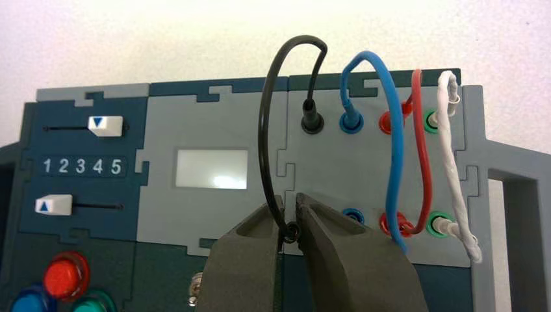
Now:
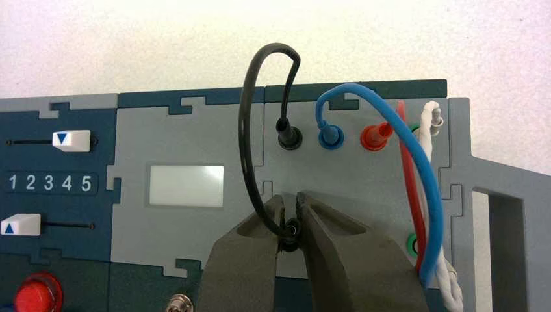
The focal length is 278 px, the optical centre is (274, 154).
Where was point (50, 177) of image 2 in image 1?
[82, 161]
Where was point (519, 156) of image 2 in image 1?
hidden
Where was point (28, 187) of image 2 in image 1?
[61, 170]
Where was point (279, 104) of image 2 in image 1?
[301, 92]
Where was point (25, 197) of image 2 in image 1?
[58, 179]
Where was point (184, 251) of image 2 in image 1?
[207, 231]
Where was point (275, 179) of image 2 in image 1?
[297, 161]
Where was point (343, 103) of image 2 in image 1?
[362, 91]
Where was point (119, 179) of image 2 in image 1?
[147, 163]
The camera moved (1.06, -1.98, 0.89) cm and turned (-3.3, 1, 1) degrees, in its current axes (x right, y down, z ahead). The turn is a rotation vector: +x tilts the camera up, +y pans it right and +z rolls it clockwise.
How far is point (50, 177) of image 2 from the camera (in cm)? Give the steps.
In image 1: (82, 161)
Lens distortion: small
With the camera's turn undone = (82, 161) rotated by (3.3, -1, -1) degrees = (75, 148)
Disparity in y = 148 - 177 = -29 px
Pixels from centre = 148 - 154 = -6 px
Depth = (focal length * move down - pixels from centre * move ahead) / disparity = (278 * (-1.98) - (-6) * 0.89) / (-29) = (-550.44 - (-5.34)) / (-29) = -545.1 / (-29) = 18.8 cm
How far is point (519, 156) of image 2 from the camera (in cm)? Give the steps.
In image 1: hidden, so can't triangulate
Estimated depth ~ 21.7 cm
